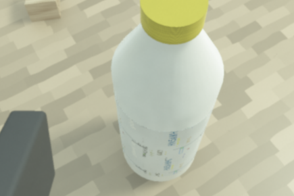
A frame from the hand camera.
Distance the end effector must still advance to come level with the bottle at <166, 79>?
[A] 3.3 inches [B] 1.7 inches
A
